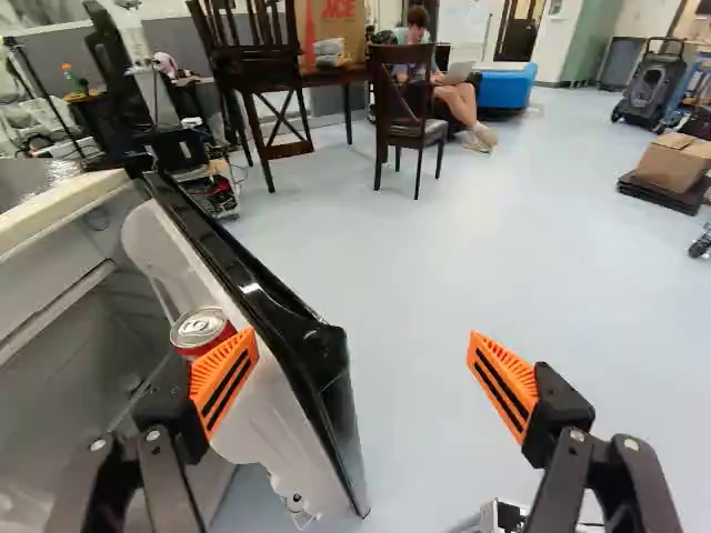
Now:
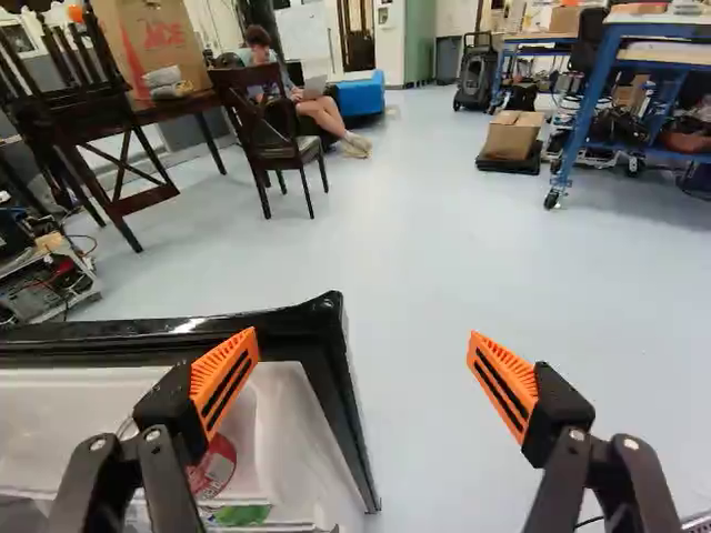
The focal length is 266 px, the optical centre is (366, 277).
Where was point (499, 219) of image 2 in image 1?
[623, 250]
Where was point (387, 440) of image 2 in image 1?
[423, 405]
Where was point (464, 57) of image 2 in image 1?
[642, 63]
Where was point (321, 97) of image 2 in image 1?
[462, 83]
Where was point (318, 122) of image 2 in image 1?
[450, 108]
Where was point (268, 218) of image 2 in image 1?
[376, 190]
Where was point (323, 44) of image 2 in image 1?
[480, 30]
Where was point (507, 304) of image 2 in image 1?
[596, 338]
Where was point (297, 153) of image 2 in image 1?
[422, 134]
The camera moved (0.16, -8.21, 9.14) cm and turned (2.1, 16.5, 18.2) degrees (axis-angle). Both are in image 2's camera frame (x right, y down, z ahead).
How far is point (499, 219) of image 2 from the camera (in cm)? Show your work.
Same point in image 1: (623, 250)
Lens distortion: small
With the camera's turn undone = (623, 250) rotated by (-2.1, -16.5, -18.2) degrees = (490, 210)
Parallax in x = 490 - 499 = -9 px, too small to triangulate
Depth ≈ 172.9 cm
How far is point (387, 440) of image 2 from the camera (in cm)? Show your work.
Same point in image 1: (423, 405)
Lens distortion: small
With the camera's turn undone = (423, 405) rotated by (-2.1, -16.5, -18.2) degrees = (385, 400)
Parallax in y = 400 - 440 = -40 px
Pixels from centre = 400 - 277 = 123 px
Depth = (focal length · move down - pixels from centre · move ahead) / parallax = (266 · (-8.21) - 123 · 9.14) / (-40) = (-2183.86 - 1124.22) / (-40) = -3308.08 / (-40) = 82.7 cm
